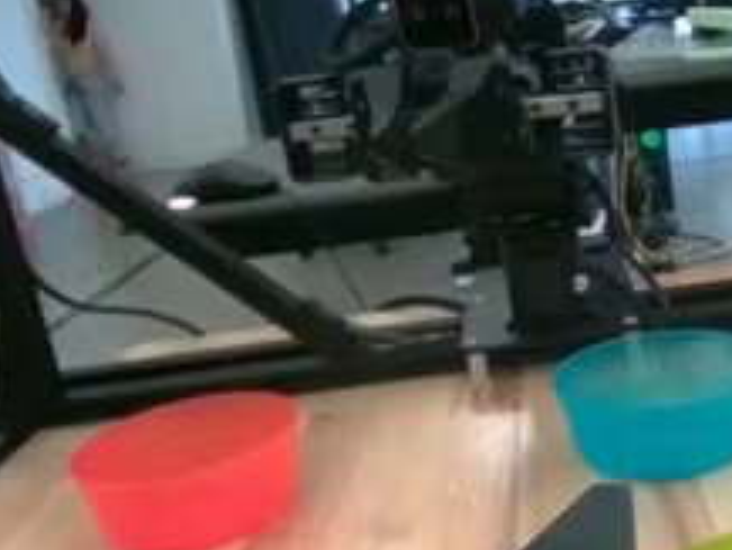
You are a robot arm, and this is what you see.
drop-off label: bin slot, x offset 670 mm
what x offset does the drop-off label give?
The label gives an x offset of 670 mm.

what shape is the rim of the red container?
The rim is round, and it looks like an oval from this angle.

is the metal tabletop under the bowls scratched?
It's wood, not metal.

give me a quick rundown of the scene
Two bowls, one red and one teal, sit on a light wooden tabletop. Behind them is a black mechanical assembly on a stand, with a black frame bar slanting down on the left. The background looks like a room with a tiled floor, dark desks and some loose cables.

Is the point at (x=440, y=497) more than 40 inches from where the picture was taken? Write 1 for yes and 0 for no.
0

